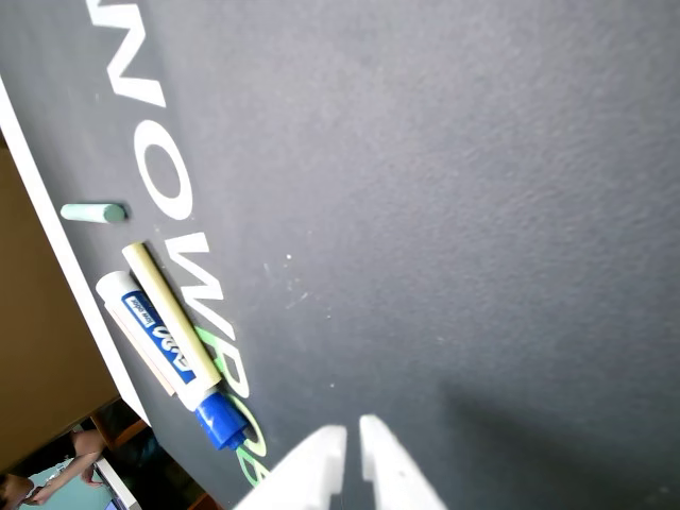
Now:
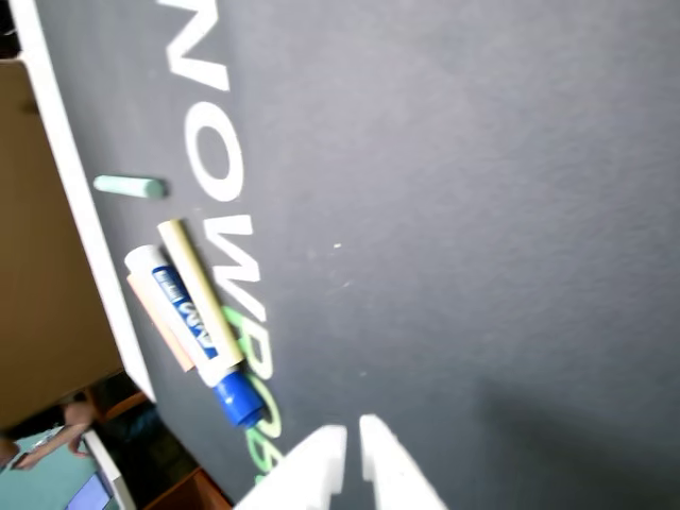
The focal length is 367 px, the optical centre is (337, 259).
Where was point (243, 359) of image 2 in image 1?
[222, 379]
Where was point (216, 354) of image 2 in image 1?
[193, 377]
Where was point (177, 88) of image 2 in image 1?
[121, 109]
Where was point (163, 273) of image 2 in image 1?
[133, 299]
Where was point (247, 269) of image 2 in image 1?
[210, 287]
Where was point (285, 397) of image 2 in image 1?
[265, 416]
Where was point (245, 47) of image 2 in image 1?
[174, 60]
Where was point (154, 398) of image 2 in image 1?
[150, 424]
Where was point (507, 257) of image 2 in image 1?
[448, 255]
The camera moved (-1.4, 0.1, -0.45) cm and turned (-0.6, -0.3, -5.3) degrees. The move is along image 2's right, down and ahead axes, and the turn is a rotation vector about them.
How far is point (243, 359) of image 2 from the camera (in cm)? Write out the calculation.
In image 1: (222, 379)
Lens distortion: small
Without the rotation = (222, 379) rotated by (0.6, 0.3, 5.3) degrees = (214, 364)
Parallax in x = 214 - 243 = -29 px
Pixels from centre = 214 - 337 = -123 px
Depth = (focal length * move right - pixels from centre * move ahead) / parallax = (367 * (-1.4) - (-123) * (-0.45)) / (-29) = (-513.8 - 55.35) / (-29) = -569.15 / (-29) = 19.6 cm
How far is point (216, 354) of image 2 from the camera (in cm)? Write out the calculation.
In image 1: (193, 377)
Lens distortion: small
Without the rotation = (193, 377) rotated by (0.6, 0.3, 5.3) degrees = (186, 359)
Parallax in x = 186 - 216 = -30 px
Pixels from centre = 186 - 337 = -151 px
Depth = (focal length * move right - pixels from centre * move ahead) / parallax = (367 * (-1.4) - (-151) * (-0.45)) / (-30) = (-513.8 - 67.95) / (-30) = -581.75 / (-30) = 19.4 cm
